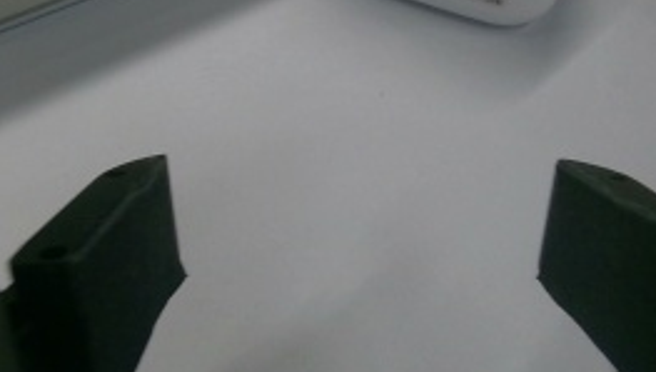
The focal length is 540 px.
**Question:** Pick the nearer of pixel (91, 333) and pixel (420, 293).
**Answer:** Pixel (91, 333)

**Question:** So how much further back is pixel (205, 131) than pixel (293, 330), then (mm)? Don't use digits.
**Answer:** Forty-three millimetres

**Question:** i need the depth for pixel (28, 3)
Answer in mm. Don't use digits.
**Answer:** Two hundred five millimetres

**Question:** What's the distance to pixel (318, 208) from the camera position (mm)? Don't use digits.
**Answer:** One hundred seventy-two millimetres

**Question:** How far away from the viewer does pixel (163, 290) sit (mm)? Don't use digits.
**Answer:** One hundred millimetres

